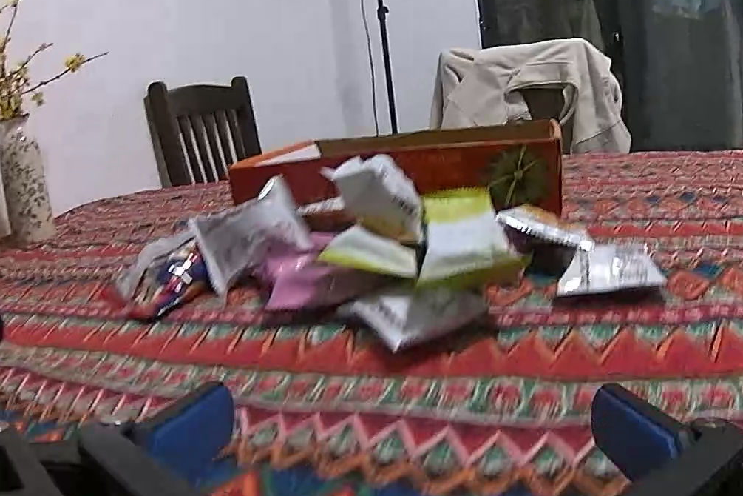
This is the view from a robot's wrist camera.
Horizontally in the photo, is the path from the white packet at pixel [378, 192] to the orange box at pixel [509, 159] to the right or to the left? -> Right
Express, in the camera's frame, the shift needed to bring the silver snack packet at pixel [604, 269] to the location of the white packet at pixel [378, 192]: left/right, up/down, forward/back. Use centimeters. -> 12.9 centimetres left, then 4.5 centimetres up, then 2.1 centimetres forward
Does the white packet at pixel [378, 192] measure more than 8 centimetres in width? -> No
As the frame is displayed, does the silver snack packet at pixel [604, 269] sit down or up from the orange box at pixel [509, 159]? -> Down
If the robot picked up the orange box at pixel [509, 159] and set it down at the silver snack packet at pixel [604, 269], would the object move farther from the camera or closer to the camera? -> Closer
